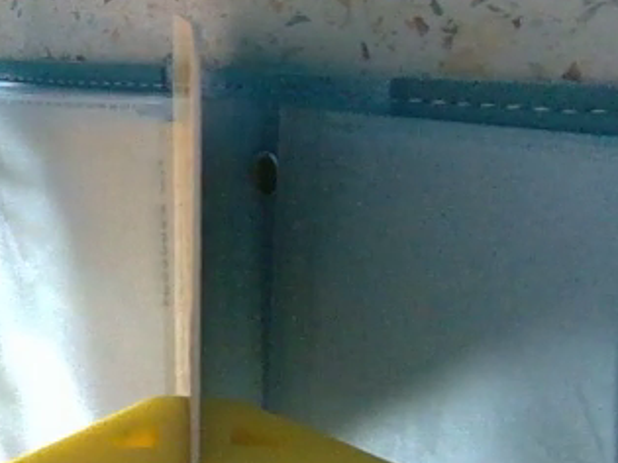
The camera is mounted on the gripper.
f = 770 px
**Given 4 in, is point (18, 399) nearer the camera than that?**
no

**Checking: how far is point (422, 401) from my camera right now (inches)? Leave out the unit.**
4.2

**Is it more than 7 in from the camera to point (399, 277)?**
no

**How far does the camera sit from point (191, 4) (inches)? Leave out the unit.**
4.8

